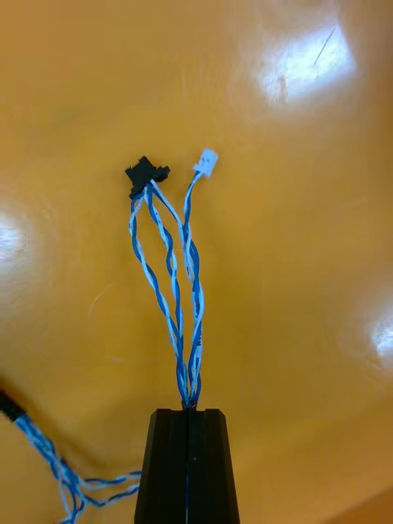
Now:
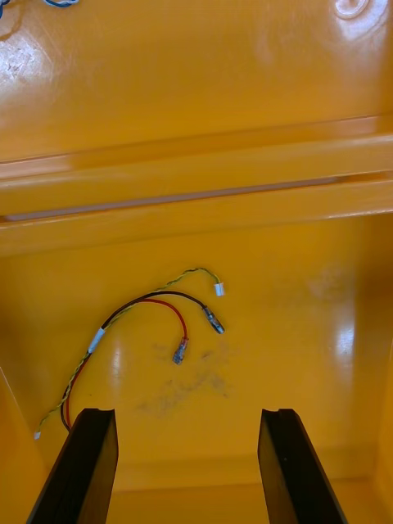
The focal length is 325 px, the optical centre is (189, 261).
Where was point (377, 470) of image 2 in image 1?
out of view
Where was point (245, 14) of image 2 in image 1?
[332, 412]
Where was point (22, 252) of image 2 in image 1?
out of view
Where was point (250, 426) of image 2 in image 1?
out of view
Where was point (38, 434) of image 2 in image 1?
out of view
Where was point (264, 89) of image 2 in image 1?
[376, 460]
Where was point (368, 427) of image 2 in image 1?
out of view
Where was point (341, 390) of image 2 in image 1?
out of view
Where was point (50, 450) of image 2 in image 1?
out of view
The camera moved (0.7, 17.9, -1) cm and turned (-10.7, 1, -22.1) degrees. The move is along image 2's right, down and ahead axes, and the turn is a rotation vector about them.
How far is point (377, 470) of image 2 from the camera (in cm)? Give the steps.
Same point in image 1: out of view, so can't triangulate
Estimated depth ≈ 28.1 cm
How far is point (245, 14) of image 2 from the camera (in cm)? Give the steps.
Same point in image 1: (332, 412)
Lens distortion: too large to triangulate
Estimated depth ≈ 15.9 cm
